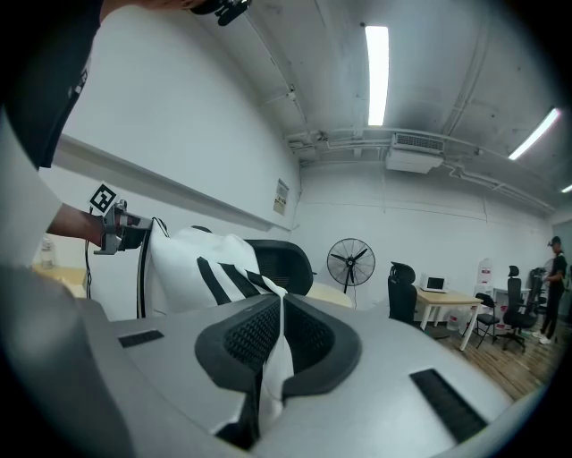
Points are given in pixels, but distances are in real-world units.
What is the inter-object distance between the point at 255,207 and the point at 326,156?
2.17m

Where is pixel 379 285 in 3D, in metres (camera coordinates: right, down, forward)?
(1.681, 1.037, 2.057)

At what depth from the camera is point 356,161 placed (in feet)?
8.30

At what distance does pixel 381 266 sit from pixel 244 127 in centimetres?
301.6

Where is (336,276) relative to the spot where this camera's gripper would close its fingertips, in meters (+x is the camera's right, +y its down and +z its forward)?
(0.895, 0.804, 2.129)

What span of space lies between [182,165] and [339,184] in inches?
106.04

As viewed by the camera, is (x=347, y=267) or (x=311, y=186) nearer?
(x=347, y=267)

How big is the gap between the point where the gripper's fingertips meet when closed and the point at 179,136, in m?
1.33

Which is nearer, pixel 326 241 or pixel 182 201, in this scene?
pixel 182 201

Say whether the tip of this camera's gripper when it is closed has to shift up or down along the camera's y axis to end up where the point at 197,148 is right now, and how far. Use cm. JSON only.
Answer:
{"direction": "up", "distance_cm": 73.8}

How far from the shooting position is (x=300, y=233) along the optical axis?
2821 mm

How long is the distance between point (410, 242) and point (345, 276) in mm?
1384

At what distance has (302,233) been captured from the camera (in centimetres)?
281.0

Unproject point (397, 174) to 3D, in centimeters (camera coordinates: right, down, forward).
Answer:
(227.4, -109.4, 221.2)

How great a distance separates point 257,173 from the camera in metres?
1.72

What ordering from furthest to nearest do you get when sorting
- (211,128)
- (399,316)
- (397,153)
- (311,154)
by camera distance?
(311,154) > (397,153) > (211,128) > (399,316)

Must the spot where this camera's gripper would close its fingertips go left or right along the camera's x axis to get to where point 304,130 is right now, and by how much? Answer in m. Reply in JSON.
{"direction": "right", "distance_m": 0.334}

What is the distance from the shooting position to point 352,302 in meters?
2.17

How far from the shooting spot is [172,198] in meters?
0.96

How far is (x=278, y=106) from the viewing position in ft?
5.53

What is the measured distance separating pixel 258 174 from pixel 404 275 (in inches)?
77.15

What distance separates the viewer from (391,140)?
168.8 centimetres

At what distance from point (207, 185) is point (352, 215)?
8.012ft

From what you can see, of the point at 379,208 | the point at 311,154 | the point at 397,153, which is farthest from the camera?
the point at 311,154

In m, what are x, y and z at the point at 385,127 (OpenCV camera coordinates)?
(1.460, -1.481, 1.446)

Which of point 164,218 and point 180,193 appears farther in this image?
point 180,193

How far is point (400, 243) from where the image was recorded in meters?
2.03
